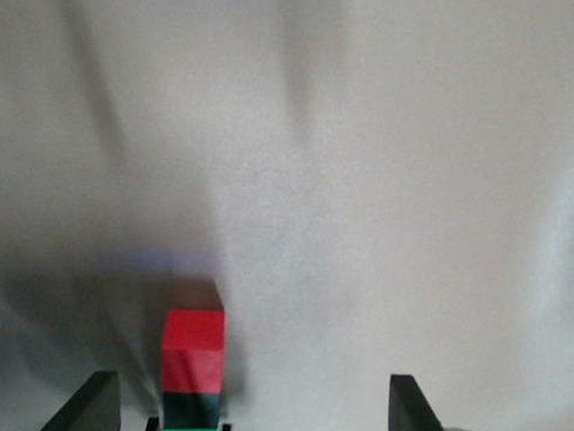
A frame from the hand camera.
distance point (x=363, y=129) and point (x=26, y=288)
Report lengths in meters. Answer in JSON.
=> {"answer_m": 0.196}
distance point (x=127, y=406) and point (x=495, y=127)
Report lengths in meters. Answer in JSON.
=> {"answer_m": 0.267}
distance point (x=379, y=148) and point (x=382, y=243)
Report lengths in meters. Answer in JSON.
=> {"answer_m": 0.052}
